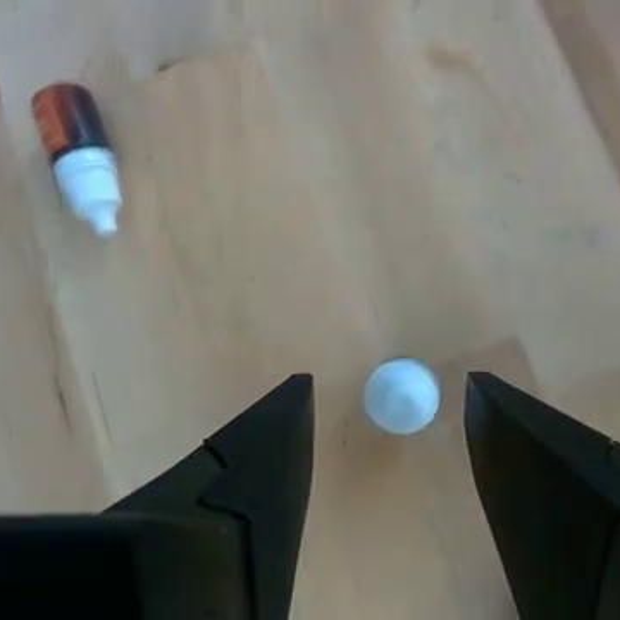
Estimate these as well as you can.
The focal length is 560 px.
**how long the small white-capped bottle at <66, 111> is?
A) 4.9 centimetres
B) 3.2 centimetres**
A

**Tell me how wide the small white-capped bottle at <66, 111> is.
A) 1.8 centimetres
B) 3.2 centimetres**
A

